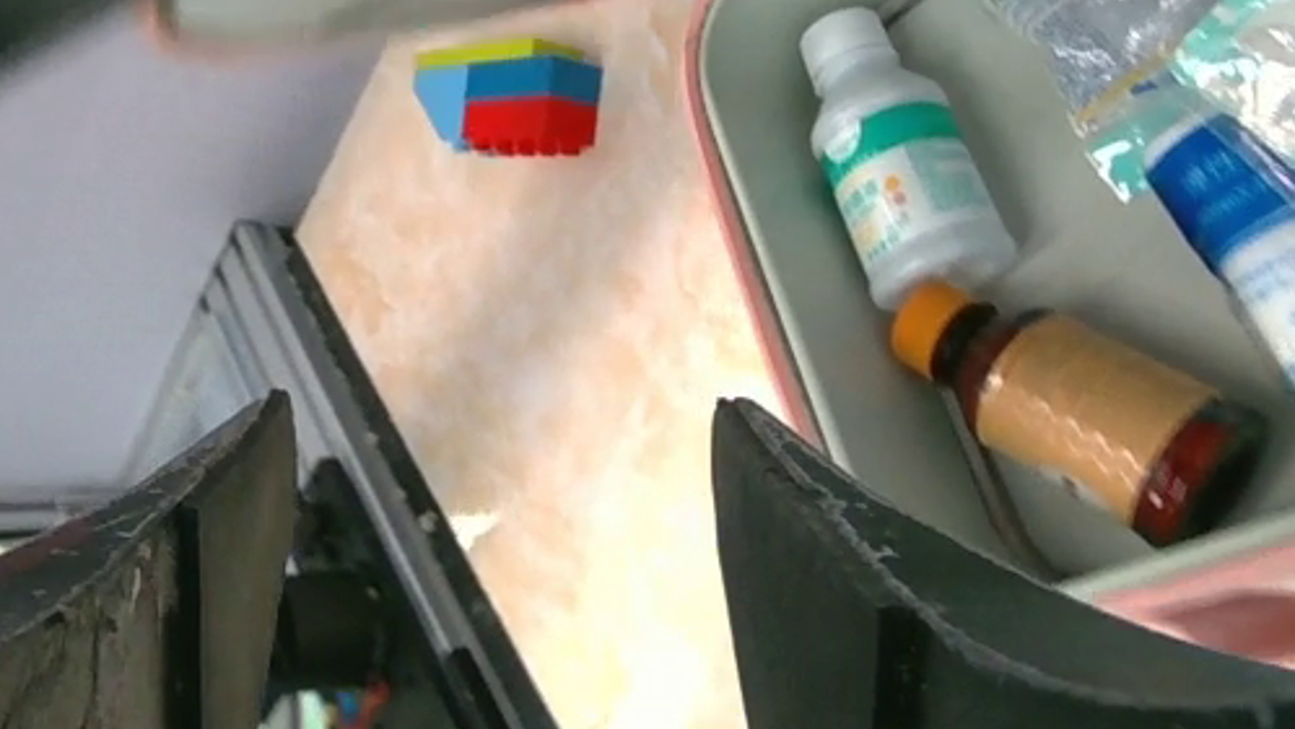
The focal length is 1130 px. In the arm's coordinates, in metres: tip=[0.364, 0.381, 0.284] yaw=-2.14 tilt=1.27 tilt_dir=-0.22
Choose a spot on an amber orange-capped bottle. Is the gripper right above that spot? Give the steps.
Amber orange-capped bottle: at (1078, 406)
Where the gripper would land: (1115, 478)
Offset right in the image ≈ -0.007 m
Offset up in the image ≈ 0.020 m
Image right, in the arm's axes = (cos(yaw), sin(yaw)) = (cos(-2.14), sin(-2.14)) = (-0.539, -0.842)
Image up, in the arm's axes = (-sin(yaw), cos(yaw)) = (0.842, -0.539)
Move = offset right × image right + offset up × image up = -0.007 × (-0.539, -0.842) + 0.020 × (0.842, -0.539) = (0.021, -0.005) m
Target = tip + move = (0.364, 0.381) + (0.021, -0.005) = (0.385, 0.376) m
Distance to move = √(0.021² + (-0.005)²) = 0.022 m
Lined up (within 0.02 m)? 0.022 ≥ 0.02, so no
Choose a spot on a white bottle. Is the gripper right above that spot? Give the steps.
White bottle: at (917, 211)
Where the gripper would land: (1115, 478)
Offset right in the image ≈ -0.048 m
Offset up in the image ≈ 0.083 m
Image right, in the arm's axes = (cos(yaw), sin(yaw)) = (cos(-2.14), sin(-2.14)) = (-0.539, -0.842)
Image up, in the arm's axes = (-sin(yaw), cos(yaw)) = (0.842, -0.539)
Move = offset right × image right + offset up × image up = -0.048 × (-0.539, -0.842) + 0.083 × (0.842, -0.539) = (0.096, -0.004) m
Target = tip + move = (0.364, 0.381) + (0.096, -0.004) = (0.460, 0.377) m
Distance to move = √(0.096² + (-0.004)²) = 0.096 m
Lined up (within 0.02 m)? 0.096 ≥ 0.02, so no
